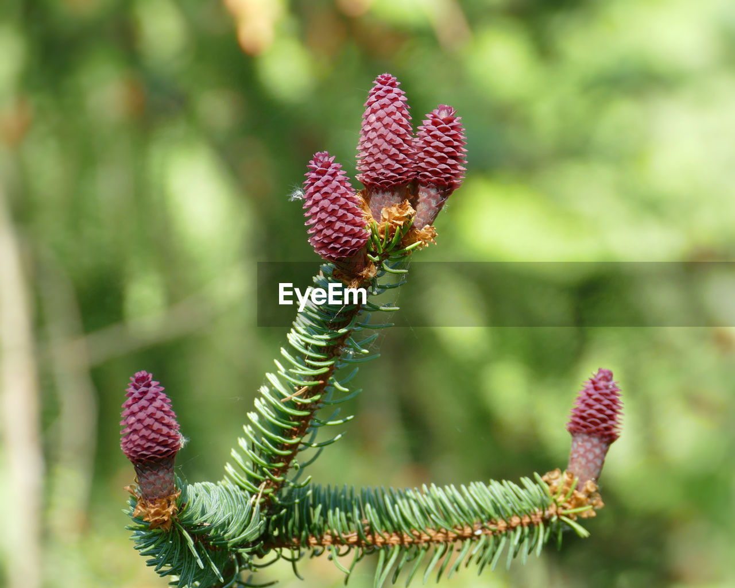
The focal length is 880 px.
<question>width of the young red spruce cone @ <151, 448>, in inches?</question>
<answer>0.7</answer>
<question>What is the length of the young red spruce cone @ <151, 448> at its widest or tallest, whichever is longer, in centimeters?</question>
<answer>4.5</answer>
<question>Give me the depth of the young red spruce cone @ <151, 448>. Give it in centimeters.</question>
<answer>24.9</answer>
